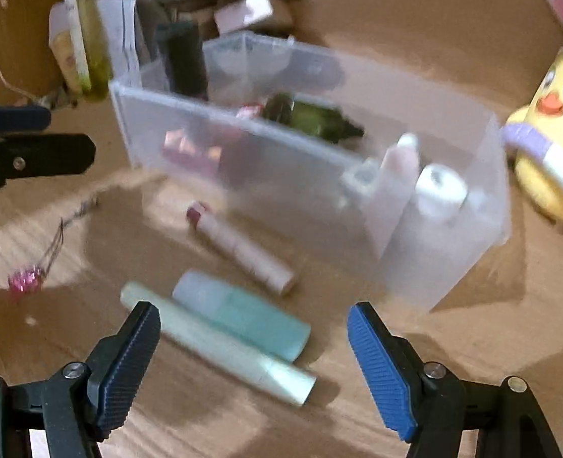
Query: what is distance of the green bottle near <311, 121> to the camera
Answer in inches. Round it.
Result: 9in
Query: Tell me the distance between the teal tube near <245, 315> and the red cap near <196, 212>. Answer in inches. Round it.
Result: 3in
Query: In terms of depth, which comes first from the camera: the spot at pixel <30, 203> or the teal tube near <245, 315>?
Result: the teal tube near <245, 315>
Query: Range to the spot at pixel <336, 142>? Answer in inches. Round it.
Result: 10in
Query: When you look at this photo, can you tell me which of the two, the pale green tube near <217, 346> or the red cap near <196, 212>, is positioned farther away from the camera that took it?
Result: the red cap
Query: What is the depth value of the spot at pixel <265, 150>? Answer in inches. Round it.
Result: 6in
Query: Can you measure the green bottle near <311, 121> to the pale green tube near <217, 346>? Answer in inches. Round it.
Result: 7in
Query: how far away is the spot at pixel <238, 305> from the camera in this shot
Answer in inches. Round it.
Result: 6in
